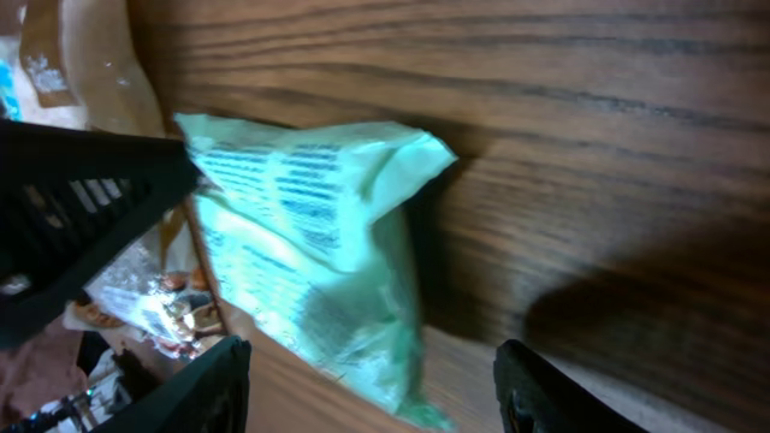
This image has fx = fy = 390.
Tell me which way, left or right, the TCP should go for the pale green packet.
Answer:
left
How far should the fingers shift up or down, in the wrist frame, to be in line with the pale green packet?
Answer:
2.4 centimeters up
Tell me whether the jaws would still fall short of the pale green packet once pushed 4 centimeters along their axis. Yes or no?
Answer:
no
